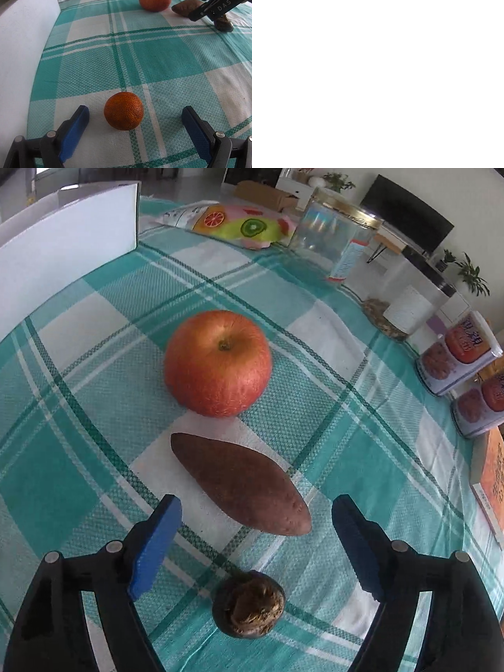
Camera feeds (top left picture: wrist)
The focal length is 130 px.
Input: Let me know whether the small orange seen at <123, 114> exceeds 0.6 inches in width.
(a) No (b) Yes
Output: (b)
Input: In this image, which is closer: the small orange seen at <123, 114> or the brown sweet potato seen at <185, 6>?
(a) the brown sweet potato (b) the small orange
Output: (b)
